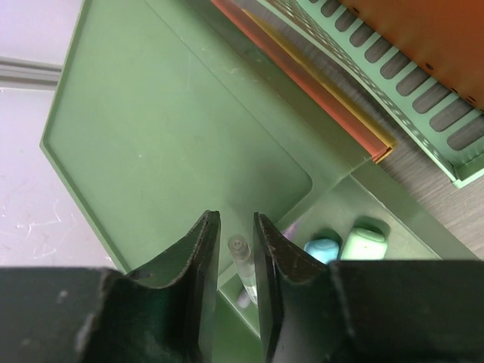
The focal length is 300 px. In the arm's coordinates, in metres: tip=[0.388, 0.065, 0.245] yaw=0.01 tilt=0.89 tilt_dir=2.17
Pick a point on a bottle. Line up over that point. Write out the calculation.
Bottle: pixel (243, 256)
Going straight down, the gripper lands at: (247, 214)
Gap right in the picture ≈ 0.009 m
Gap up in the picture ≈ -0.015 m
Picture right, in the arm's axes = (cos(yaw), sin(yaw)) = (cos(0.01), sin(0.01)) = (1.000, 0.010)
Picture up, in the arm's axes = (-sin(yaw), cos(yaw)) = (-0.010, 1.000)
Move = gap right * picture right + gap up * picture up = 0.009 * (1.000, 0.010) + (-0.015) * (-0.010, 1.000) = (0.009, -0.015) m
Goal = tip + move = (0.388, 0.065) + (0.009, -0.015) = (0.397, 0.050) m
Distance to move = sqrt(0.009^2 + (-0.015)^2) = 0.017 m
Lined up before the move (within 0.02 m)? 0.017 < 0.02, so yes
